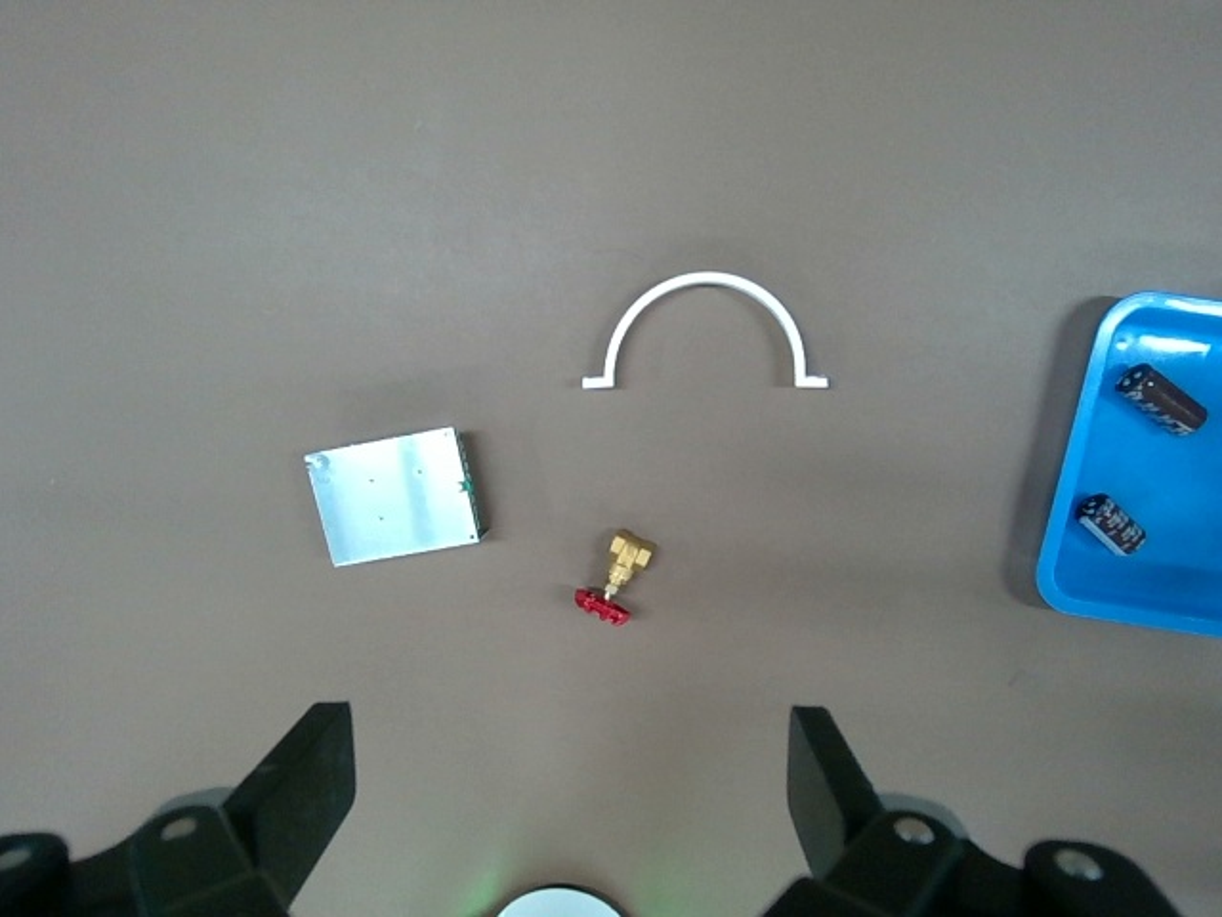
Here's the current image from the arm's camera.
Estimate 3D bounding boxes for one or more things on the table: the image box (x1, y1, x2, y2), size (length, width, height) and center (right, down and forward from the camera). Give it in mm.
1. white plastic arch: [582, 271, 829, 390], [193, 92, 26], [75, -102, 603] mm
2. brass valve: [603, 529, 657, 600], [53, 34, 23], [16, 91, 639] mm

